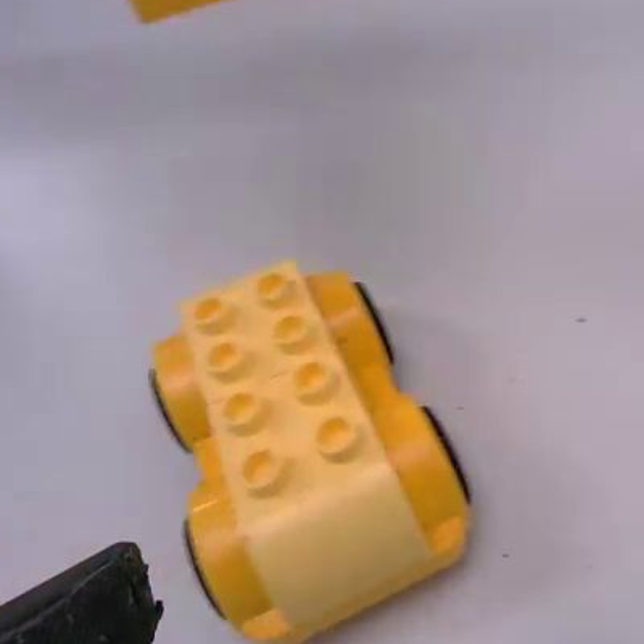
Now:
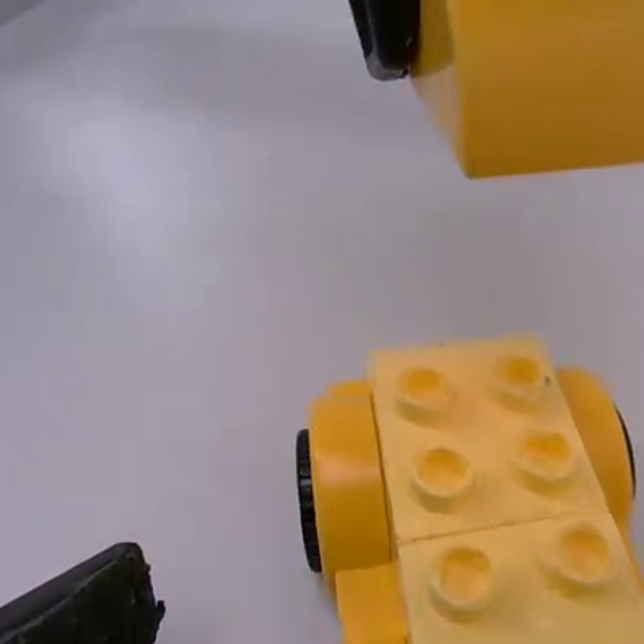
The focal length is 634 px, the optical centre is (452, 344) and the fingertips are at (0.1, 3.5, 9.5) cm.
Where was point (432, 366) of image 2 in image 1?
[216, 296]
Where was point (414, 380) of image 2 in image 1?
[204, 308]
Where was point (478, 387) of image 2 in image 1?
[248, 301]
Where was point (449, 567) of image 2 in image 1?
[231, 407]
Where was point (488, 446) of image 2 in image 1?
[256, 335]
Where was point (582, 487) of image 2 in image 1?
[317, 342]
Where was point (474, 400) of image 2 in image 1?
[245, 309]
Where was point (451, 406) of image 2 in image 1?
[229, 317]
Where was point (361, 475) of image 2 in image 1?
[187, 380]
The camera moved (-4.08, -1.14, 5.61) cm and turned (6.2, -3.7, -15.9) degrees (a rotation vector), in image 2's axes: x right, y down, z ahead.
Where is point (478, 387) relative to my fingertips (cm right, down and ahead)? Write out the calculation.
Same point in image 1: (248, 301)
Lens distortion: small
With the camera's turn undone = (248, 301) rotated by (-6.2, 3.7, 15.9) degrees = (303, 322)
Parallax in x = 303 - 478 = -175 px
Pixels from centre = 303 - 452 = -149 px
Depth = (focal length * move right - pixels from centre * move ahead) / parallax = (634 * (-4.08) - (-149) * 5.61) / (-175) = (-2586.72 - (-835.89)) / (-175) = -1750.83 / (-175) = 10.0 cm
Right of the camera = (x - centre x) * depth / focal length = (478 - 452) * 10.0 / 634 = 0.4 cm
Down from the camera = (y - centre y) * depth / focal length = (387 - 344) * 10.0 / 634 = 0.7 cm
From the fingertips = (right, down, depth) - fingertips = (0.4, 0.7, 10.0) - (0.1, 3.5, 9.5) = (0.3, -2.8, 0.5) cm
Between the fingers? no
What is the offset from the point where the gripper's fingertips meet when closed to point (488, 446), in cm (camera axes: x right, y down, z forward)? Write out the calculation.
Same point in image 1: (256, 335)
Lens distortion: small
With the camera's turn undone = (256, 335) rotated by (-6.2, 3.7, 15.9) degrees = (300, 356)
Parallax in x = 300 - 488 = -188 px
Pixels from centre = 300 - 452 = -152 px
Depth = (focal length * move right - pixels from centre * move ahead) / parallax = (634 * (-4.08) - (-152) * 5.61) / (-188) = (-2586.72 - (-852.72)) / (-188) = -1734 / (-188) = 9.2 cm
Right of the camera = (x - centre x) * depth / focal length = (488 - 452) * 9.2 / 634 = 0.5 cm
Down from the camera = (y - centre y) * depth / focal length = (446 - 344) * 9.2 / 634 = 1.5 cm
From the fingertips = (right, down, depth) - fingertips = (0.5, 1.5, 9.2) - (0.1, 3.5, 9.5) = (0.4, -2.0, -0.3) cm
Between the fingers? no
